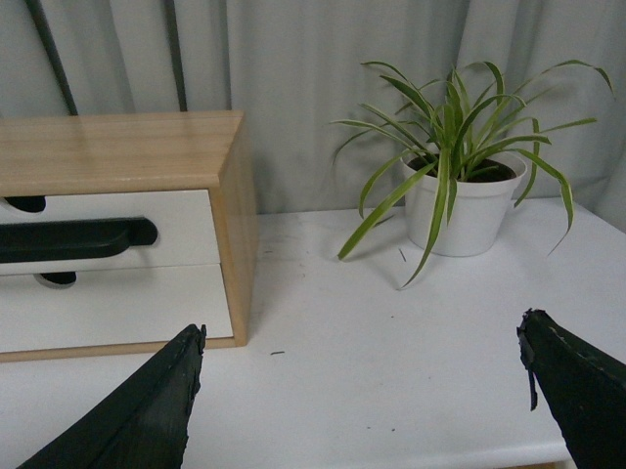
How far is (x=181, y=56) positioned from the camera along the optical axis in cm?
54.5

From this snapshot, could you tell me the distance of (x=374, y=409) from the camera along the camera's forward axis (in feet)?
1.234

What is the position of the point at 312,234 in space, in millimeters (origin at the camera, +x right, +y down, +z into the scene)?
(-2, -7, 649)

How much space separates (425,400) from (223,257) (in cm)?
24.6

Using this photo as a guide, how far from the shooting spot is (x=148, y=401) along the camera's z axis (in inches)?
2.88

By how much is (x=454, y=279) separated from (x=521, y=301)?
0.289ft

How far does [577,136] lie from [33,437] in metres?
0.841

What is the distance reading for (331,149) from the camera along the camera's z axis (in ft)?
2.112

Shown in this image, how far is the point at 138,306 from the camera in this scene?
16.29 inches

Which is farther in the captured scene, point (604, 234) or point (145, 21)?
point (604, 234)

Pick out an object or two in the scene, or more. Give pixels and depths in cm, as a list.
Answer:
- potted plant (461, 187): 51.6 cm
- handle (73, 238): 34.5 cm

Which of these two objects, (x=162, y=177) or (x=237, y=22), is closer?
(x=162, y=177)

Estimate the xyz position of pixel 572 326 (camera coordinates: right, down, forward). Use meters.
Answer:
(0.313, 0.106, 0.466)

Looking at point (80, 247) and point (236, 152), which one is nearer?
point (80, 247)

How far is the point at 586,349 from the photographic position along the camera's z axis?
8.1 centimetres

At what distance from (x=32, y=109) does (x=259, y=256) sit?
392mm

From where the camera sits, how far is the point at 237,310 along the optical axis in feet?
1.391

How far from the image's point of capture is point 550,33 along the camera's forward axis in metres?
0.558
